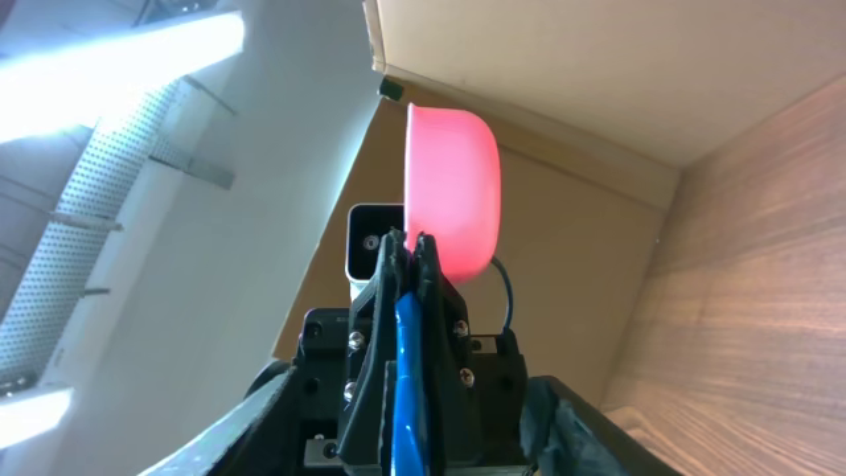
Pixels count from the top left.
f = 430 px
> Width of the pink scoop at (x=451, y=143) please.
~35 mm
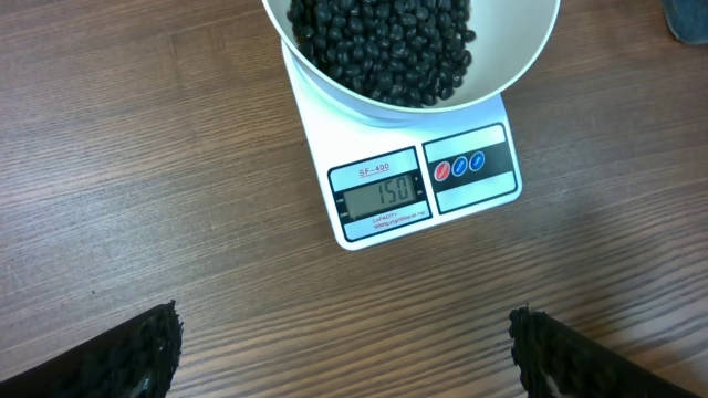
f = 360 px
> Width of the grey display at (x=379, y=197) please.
~20 mm
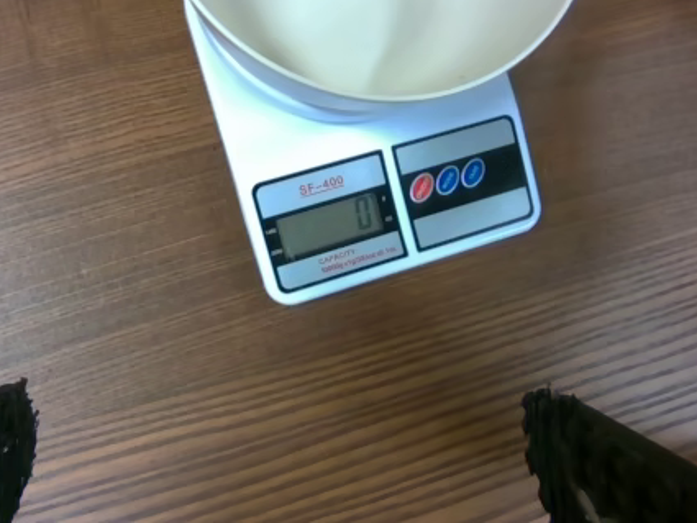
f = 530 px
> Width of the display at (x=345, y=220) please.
~20 mm
